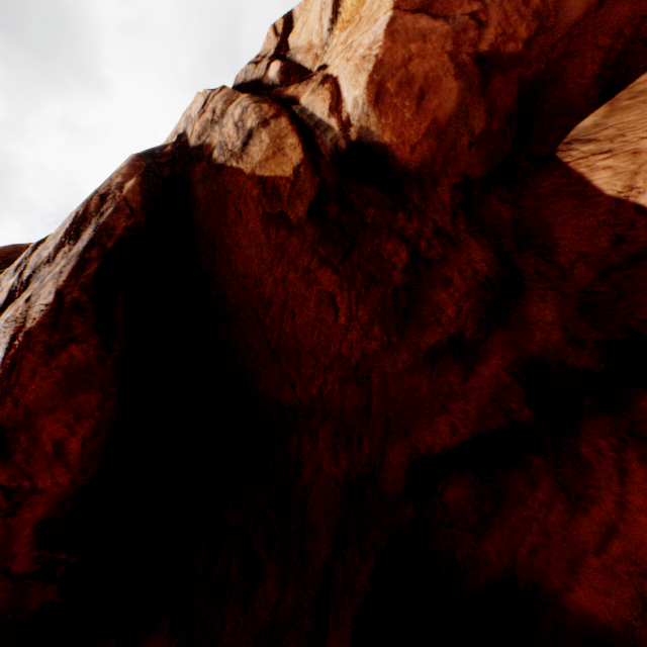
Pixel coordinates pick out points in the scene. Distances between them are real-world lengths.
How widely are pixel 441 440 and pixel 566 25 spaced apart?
465cm

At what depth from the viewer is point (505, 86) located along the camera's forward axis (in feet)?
11.4

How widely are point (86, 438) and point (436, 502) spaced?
3.39m

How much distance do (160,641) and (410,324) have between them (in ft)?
13.3

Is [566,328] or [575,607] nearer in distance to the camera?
[575,607]

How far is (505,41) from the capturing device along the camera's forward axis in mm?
3592

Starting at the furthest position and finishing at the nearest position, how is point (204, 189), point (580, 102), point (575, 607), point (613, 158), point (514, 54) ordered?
point (204, 189) > point (514, 54) > point (580, 102) > point (613, 158) > point (575, 607)

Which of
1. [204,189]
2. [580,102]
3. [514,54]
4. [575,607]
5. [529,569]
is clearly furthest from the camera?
[204,189]

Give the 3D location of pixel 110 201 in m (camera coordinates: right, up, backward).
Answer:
(-2.98, 1.70, -4.53)

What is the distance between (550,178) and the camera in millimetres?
3215

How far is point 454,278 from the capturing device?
344 centimetres

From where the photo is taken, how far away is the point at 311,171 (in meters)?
3.85

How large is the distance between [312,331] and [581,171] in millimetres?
2996

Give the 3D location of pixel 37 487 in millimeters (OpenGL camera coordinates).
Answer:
(-2707, -1557, -3066)

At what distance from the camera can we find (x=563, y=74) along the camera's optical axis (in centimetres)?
344

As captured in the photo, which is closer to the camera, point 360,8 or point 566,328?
point 566,328

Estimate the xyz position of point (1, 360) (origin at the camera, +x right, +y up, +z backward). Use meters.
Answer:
(-3.12, -0.36, -3.14)

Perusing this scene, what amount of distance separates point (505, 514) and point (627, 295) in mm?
2040

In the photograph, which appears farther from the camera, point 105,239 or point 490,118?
point 105,239

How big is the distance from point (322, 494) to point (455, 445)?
4.71 ft

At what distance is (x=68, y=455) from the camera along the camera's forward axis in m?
3.15

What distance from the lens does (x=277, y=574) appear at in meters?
3.36

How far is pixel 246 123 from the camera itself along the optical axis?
4.50 m
